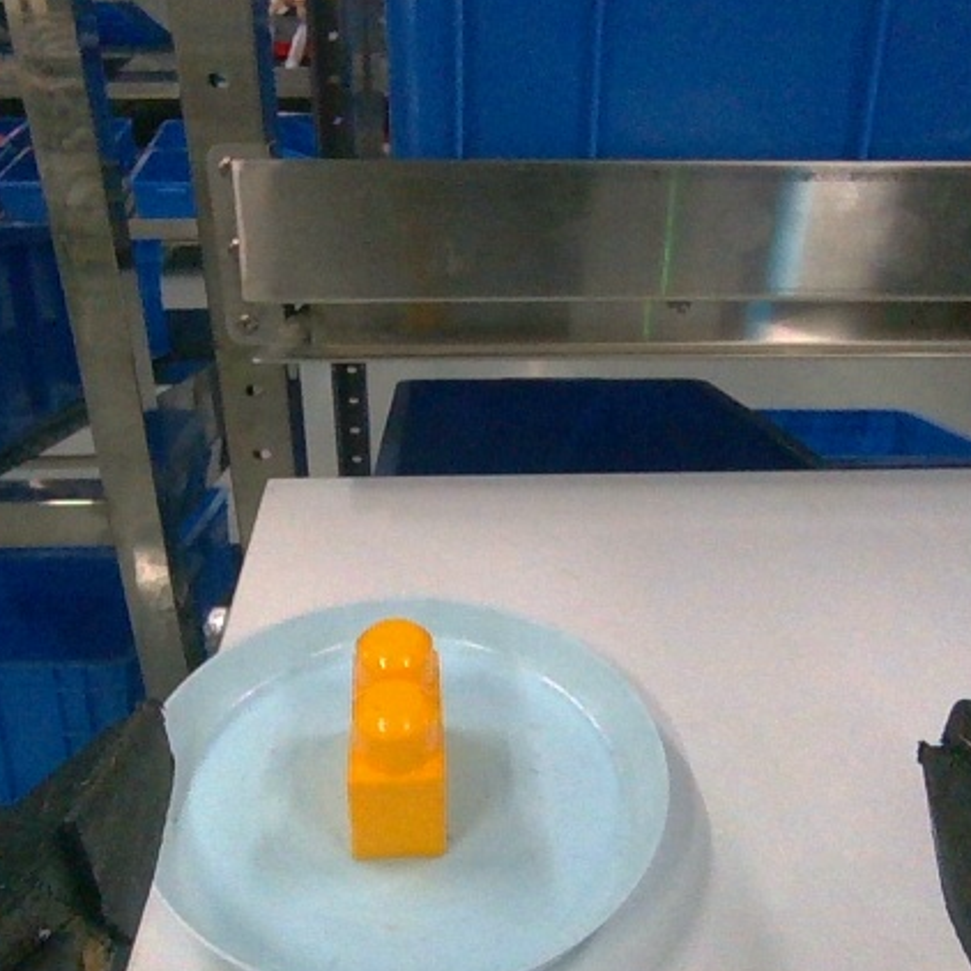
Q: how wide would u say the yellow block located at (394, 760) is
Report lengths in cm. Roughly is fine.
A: 3 cm.
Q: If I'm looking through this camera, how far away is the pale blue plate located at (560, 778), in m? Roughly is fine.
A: 0.33 m.
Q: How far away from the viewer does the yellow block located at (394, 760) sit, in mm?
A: 286 mm.
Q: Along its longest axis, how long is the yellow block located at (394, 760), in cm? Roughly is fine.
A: 8 cm.
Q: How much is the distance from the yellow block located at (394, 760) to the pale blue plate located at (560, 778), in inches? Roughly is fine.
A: 3 in.
